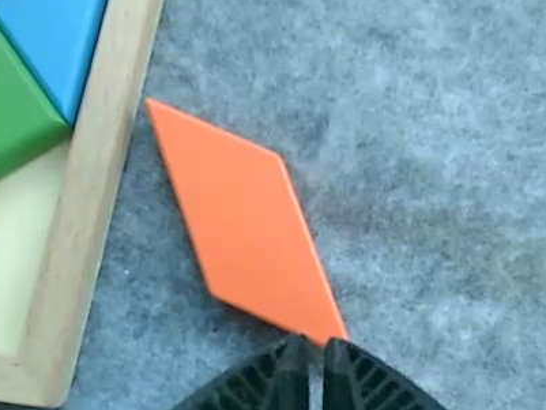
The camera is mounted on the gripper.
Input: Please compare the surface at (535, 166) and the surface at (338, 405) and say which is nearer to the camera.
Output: The surface at (338, 405).
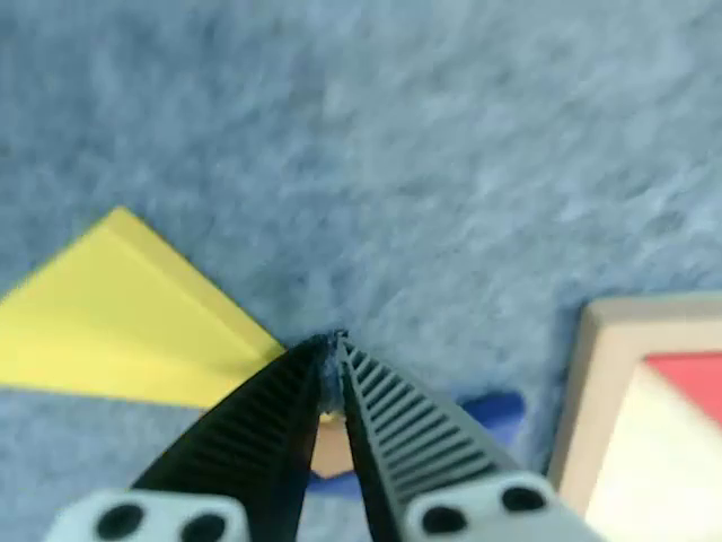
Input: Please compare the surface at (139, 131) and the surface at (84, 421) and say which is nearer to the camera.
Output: The surface at (139, 131).
